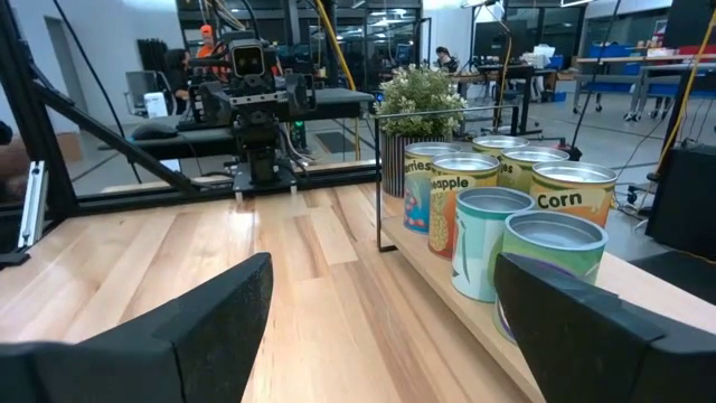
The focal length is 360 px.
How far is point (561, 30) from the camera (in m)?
4.584
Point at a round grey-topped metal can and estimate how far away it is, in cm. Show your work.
Pixel: (506, 202)
Edge pixels: (458, 290), (500, 189)
Size in the image = √((500 − 458)² + (290 − 189)²) = 109 px
True size ≈ 9.9 cm
Distance = focal length × true size ÷ size in the image = 360 × 9.9 ÷ 109 = 32.7 cm
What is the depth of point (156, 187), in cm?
73.0
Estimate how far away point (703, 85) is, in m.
2.310
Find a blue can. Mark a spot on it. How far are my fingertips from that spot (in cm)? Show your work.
Where the fingertips would meet: pixel (391, 264), depth ≈ 10.9 cm
Blue can: pixel (421, 151), depth ≈ 42.4 cm
Ahead = object depth − fingertip depth = 42.4 − 10.9 = 31.5 cm
Right of the fingertips ≈ 6.5 cm
Down from the fingertips ≈ -7.9 cm
Distance = √(ahead² + right² + down²) = √(31.5² + 6.5² + (-7.9)²) = 33.1 cm
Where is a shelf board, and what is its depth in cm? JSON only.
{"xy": [640, 289], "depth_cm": 32.0}
